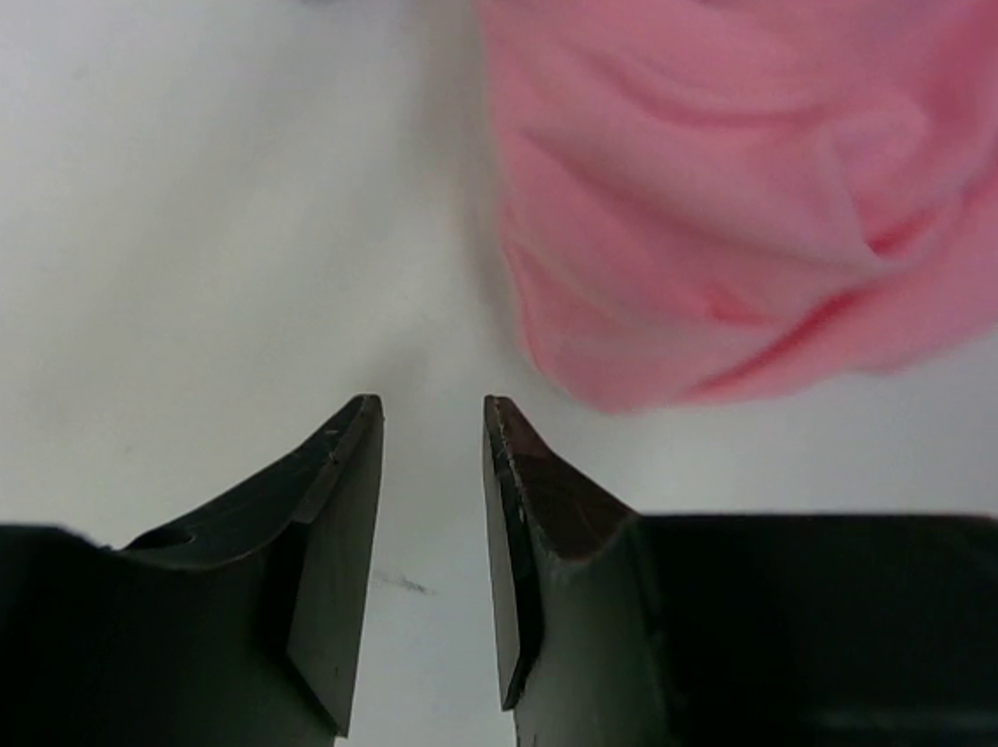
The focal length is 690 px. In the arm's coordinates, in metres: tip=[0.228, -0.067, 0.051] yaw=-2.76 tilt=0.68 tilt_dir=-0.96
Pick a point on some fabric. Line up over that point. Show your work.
Fabric: pixel (752, 100)
Going straight down, the gripper lands at: (468, 352)
Error right in the picture ~ 0.065 m
Error up in the picture ~ 0.065 m
Picture right, in the arm's axes = (cos(yaw), sin(yaw)) = (cos(-2.76), sin(-2.76)) = (-0.928, -0.372)
Picture up, in the arm's axes = (-sin(yaw), cos(yaw)) = (0.372, -0.928)
Move = error right * picture right + error up * picture up = 0.065 * (-0.928, -0.372) + 0.065 * (0.372, -0.928) = (-0.036, -0.085) m
New position = tip + move = (0.228, -0.067) + (-0.036, -0.085) = (0.192, -0.152) m
Length of the move = sqrt((-0.036)**2 + (-0.085)**2) = 0.092 m
Lined up already (within 0.02 m)? 0.092 >= 0.02, so no
